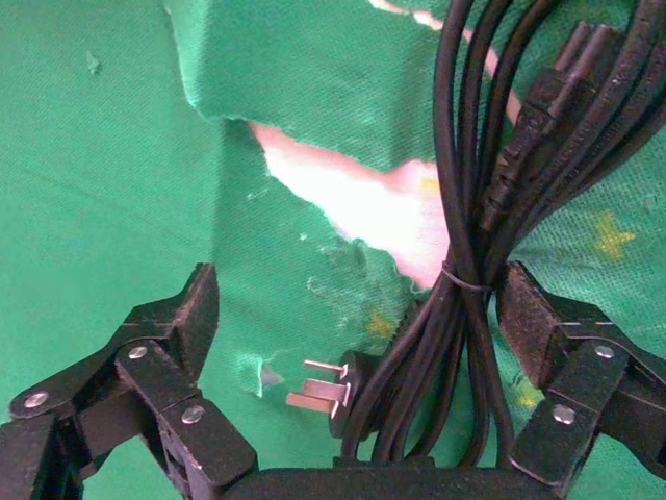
How far does the camera sit from pixel column 86, row 83? 206 mm.
Give me the range from the camera to pixel column 331, row 115. 170 mm.
For the log: distance between pixel column 331, row 115 and pixel column 180, row 54? 67 mm.
